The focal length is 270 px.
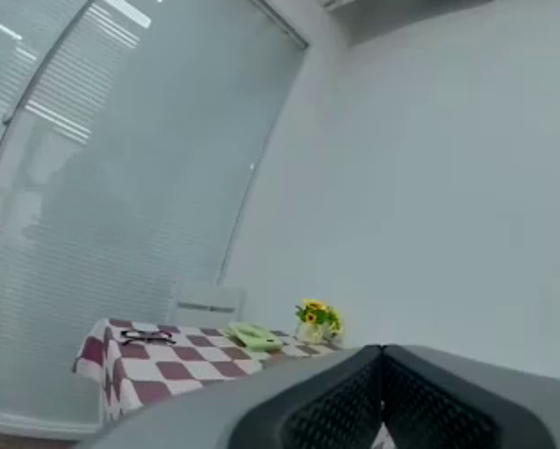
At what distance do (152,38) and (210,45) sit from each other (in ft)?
0.91

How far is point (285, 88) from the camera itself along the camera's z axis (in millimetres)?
1512

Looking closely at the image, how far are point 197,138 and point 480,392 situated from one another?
1.38 meters

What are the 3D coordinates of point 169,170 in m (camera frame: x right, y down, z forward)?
(-0.493, -0.228, 1.224)

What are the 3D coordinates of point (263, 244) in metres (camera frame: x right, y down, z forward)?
(-0.088, 0.105, 1.495)

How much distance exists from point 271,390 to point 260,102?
5.041ft

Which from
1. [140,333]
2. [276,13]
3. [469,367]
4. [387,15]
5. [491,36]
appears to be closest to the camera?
[469,367]

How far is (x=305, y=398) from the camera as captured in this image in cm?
6.5

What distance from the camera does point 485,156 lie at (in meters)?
0.76

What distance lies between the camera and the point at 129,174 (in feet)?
3.72

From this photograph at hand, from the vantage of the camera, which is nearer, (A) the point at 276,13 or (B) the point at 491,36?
(B) the point at 491,36

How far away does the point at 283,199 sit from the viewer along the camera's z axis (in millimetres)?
1539

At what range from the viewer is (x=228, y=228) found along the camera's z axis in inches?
55.72

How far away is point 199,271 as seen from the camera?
4.403ft

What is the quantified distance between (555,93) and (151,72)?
164.8 centimetres

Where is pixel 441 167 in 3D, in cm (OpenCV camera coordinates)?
(60.3, -22.7, 88.9)

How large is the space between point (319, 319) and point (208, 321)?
590 mm

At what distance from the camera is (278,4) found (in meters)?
1.37

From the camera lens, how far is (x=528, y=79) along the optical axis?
664 millimetres

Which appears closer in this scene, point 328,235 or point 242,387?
point 242,387

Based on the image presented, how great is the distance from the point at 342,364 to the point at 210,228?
132.0 cm

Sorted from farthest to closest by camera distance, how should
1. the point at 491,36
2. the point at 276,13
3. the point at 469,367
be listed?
the point at 276,13
the point at 491,36
the point at 469,367

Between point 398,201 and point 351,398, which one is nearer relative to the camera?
point 351,398
